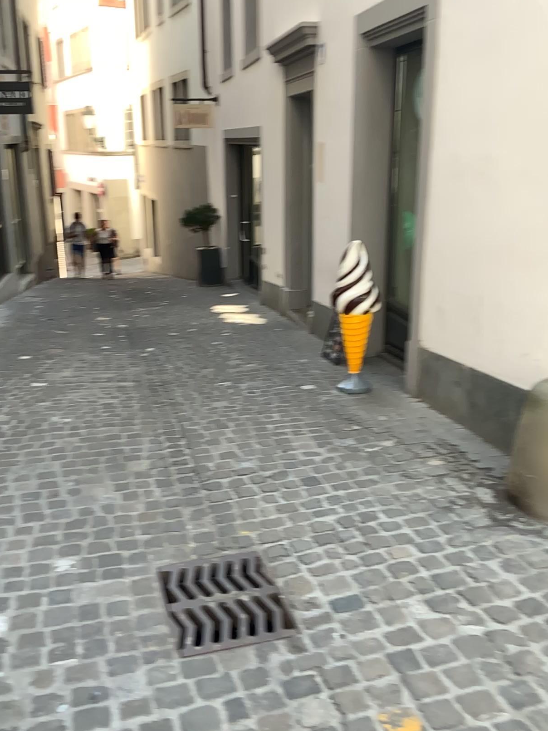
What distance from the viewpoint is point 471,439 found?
141 inches

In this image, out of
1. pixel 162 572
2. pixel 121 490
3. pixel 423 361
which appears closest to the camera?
pixel 162 572

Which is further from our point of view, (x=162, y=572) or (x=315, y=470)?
(x=315, y=470)

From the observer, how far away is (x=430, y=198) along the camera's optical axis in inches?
158

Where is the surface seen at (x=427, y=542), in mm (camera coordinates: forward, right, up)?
(2641, 553, -636)

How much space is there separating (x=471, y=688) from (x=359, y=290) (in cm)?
306

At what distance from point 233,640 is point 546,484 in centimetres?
126

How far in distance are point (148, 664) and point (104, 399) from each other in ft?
8.77

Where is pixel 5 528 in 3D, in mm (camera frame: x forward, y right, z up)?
(2841, -1047, -634)

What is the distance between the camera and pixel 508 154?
3.16 meters

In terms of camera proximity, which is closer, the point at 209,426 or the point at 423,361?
the point at 209,426

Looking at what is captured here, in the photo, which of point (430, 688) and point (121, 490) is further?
point (121, 490)

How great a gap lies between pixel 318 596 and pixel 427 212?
2451mm

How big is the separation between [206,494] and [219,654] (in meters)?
1.05

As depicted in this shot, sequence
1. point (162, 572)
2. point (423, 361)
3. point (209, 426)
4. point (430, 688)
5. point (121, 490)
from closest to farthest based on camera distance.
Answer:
point (430, 688)
point (162, 572)
point (121, 490)
point (209, 426)
point (423, 361)

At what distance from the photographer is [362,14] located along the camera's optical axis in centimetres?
481

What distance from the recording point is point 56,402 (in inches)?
177

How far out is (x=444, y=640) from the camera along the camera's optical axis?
211cm

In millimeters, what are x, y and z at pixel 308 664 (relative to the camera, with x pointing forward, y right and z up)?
(2056, 95, -835)

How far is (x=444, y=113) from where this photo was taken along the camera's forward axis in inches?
147

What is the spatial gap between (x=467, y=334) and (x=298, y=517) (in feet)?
4.58

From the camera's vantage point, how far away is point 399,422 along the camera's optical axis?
154 inches

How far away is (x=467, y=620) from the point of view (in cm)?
220
